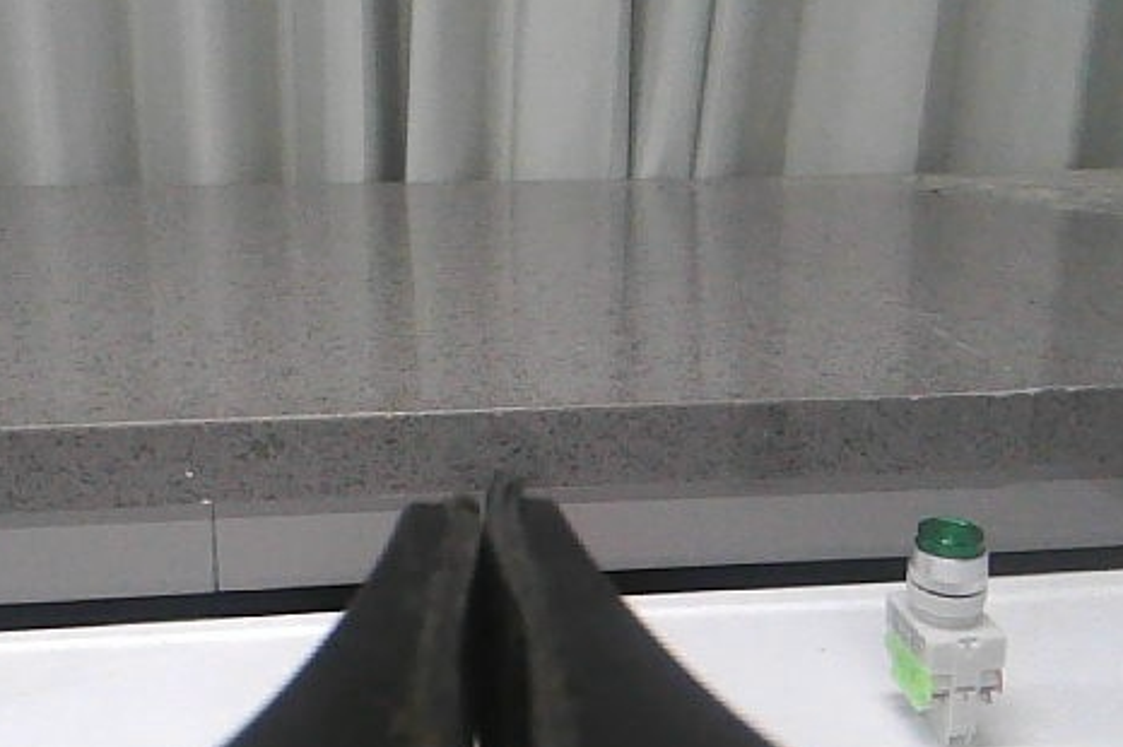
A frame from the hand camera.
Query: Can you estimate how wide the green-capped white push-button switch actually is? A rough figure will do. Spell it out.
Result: Four centimetres
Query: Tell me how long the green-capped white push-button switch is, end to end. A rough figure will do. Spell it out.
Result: Eight centimetres
